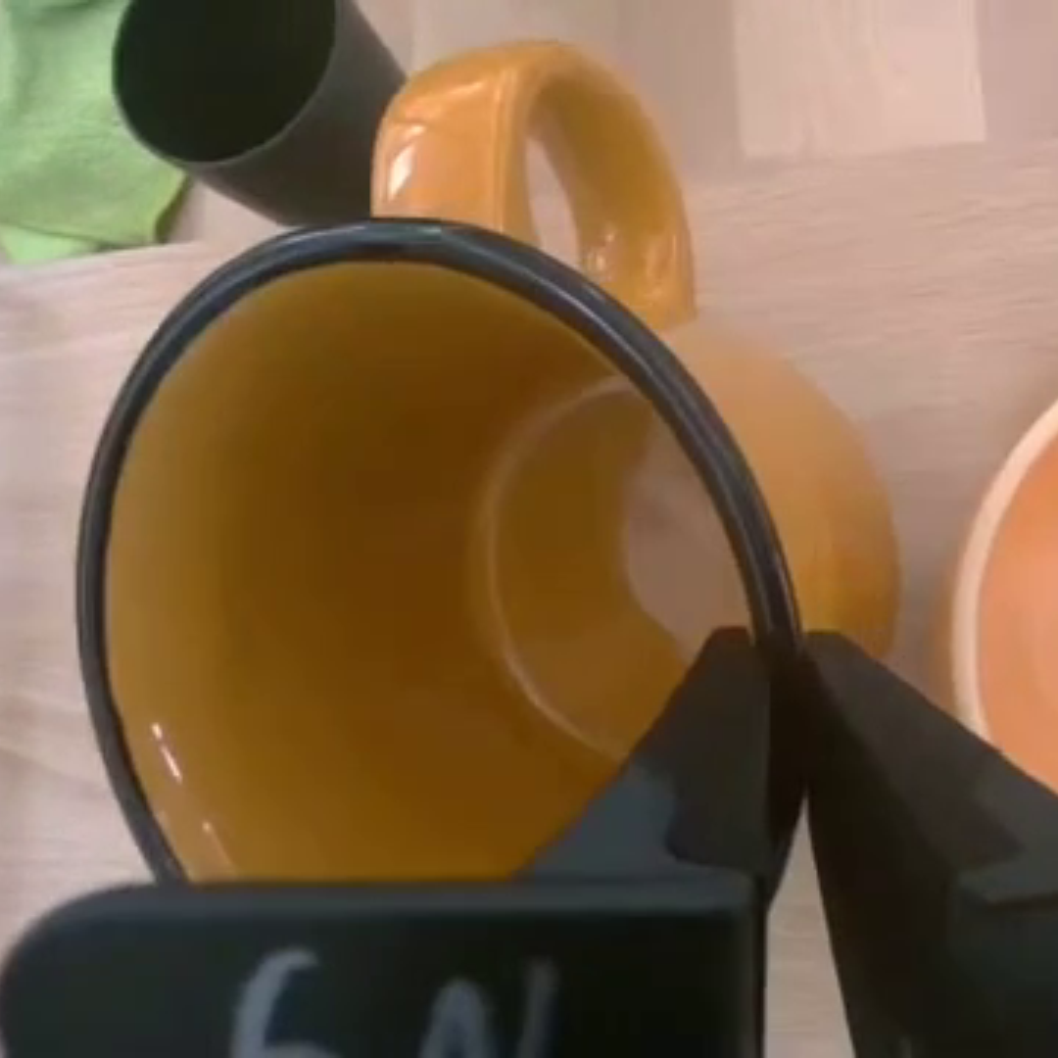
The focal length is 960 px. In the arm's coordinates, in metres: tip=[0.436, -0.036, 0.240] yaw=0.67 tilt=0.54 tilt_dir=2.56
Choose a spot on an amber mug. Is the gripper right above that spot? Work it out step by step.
Amber mug: pixel (462, 480)
Going straight down, the gripper lands at: (806, 687)
Offset right in the picture ≈ -0.052 m
Offset up in the picture ≈ 0.034 m
Picture right, in the arm's axes = (cos(yaw), sin(yaw)) = (cos(0.67), sin(0.67)) = (0.784, 0.621)
Picture up, in the arm's axes = (-sin(yaw), cos(yaw)) = (-0.621, 0.784)
Move = offset right × picture right + offset up × picture up = -0.052 × (0.784, 0.621) + 0.034 × (-0.621, 0.784) = (-0.062, -0.006) m
Target = tip + move = (0.436, -0.036) + (-0.062, -0.006) = (0.374, -0.042) m
Length of the move = √((-0.062)² + (-0.006)²) = 0.062 m
Lined up (within 0.02 m)? 0.062 ≥ 0.02, so no
